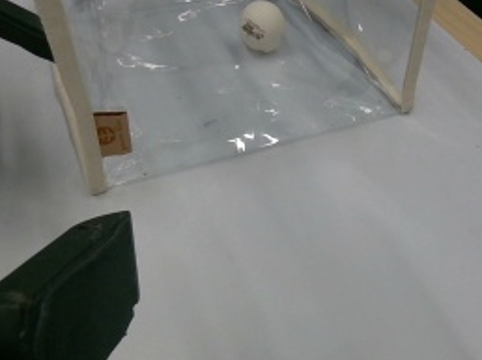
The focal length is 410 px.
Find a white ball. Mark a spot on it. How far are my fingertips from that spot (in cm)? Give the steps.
Where the fingertips would meet: at (317, 226), depth ≈ 11.2 cm
White ball: at (262, 21), depth ≈ 33.9 cm
Forward = object depth - fingertip depth = 33.9 - 11.2 = 22.7 cm
Right of the fingertips ≈ -2.8 cm
Down from the fingertips ≈ -15.9 cm
Distance = sqrt(forward^2 + right^2 + down^2) = sqrt(22.7^2 + (-2.8)^2 + (-15.9)^2) = 27.9 cm
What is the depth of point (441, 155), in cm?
31.0
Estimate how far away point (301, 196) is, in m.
0.271
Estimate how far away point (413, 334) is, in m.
0.222
